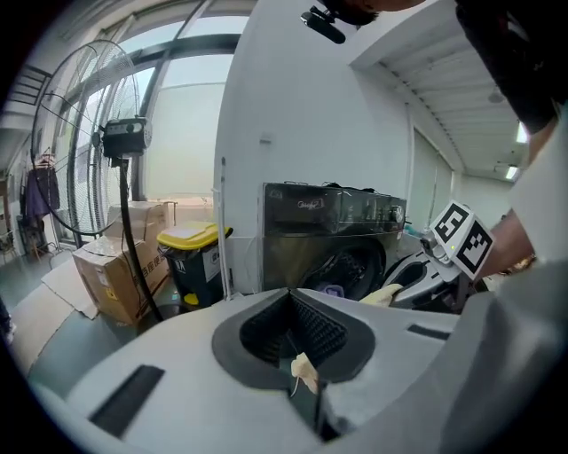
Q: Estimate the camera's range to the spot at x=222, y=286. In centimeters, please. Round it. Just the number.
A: 87
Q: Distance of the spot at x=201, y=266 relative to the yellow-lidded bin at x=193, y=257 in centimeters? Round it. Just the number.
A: 7
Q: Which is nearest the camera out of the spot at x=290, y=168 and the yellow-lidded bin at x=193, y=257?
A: yellow-lidded bin at x=193, y=257
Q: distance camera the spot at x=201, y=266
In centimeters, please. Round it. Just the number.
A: 69
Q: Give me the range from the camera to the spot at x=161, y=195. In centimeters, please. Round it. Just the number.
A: 101
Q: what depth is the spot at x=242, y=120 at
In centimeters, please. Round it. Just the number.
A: 83
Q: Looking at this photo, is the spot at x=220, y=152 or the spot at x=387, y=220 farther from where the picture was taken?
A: spot at x=220, y=152
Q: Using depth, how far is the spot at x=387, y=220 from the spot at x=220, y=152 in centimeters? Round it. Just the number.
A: 108
